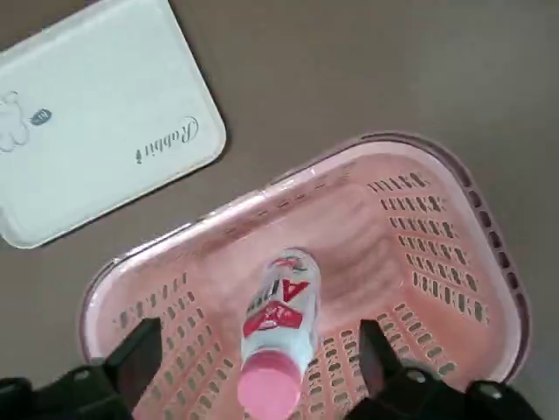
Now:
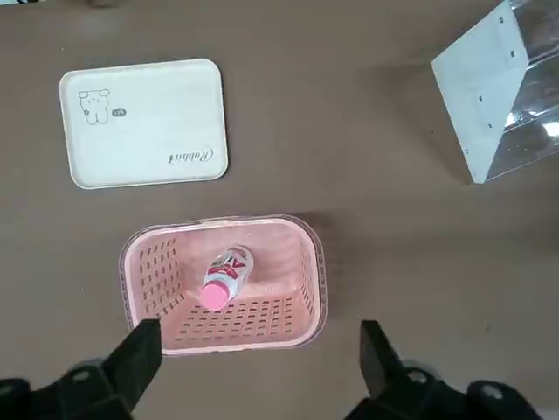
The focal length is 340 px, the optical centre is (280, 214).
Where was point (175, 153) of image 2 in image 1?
[144, 145]
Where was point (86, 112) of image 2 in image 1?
out of view
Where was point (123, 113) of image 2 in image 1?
[47, 116]
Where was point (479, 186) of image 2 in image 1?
out of view
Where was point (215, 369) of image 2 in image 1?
out of view
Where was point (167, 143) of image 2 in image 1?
[127, 136]
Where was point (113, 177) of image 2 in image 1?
[66, 215]
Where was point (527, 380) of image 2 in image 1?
out of view
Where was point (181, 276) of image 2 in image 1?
[216, 331]
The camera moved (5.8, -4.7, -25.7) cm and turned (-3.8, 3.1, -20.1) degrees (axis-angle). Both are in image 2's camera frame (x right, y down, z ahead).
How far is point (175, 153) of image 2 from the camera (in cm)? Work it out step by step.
Same point in image 1: (144, 145)
Lens distortion: small
With the camera's turn undone = (144, 145) rotated by (3.8, -3.1, 20.1) degrees = (157, 72)
Shift in y = 72 - 153 = -81 px
Pixels from centre = 72 - 214 = -142 px
Depth = (focal length * move down - pixels from centre * move ahead) / shift = (340 * (-4.7) - (-142) * (-25.7)) / (-81) = (-1598 - 3649.4) / (-81) = -5247.4 / (-81) = 64.8 cm
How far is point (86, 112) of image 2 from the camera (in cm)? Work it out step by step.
Same point in image 1: out of view, so can't triangulate
Depth ~ 64.1 cm
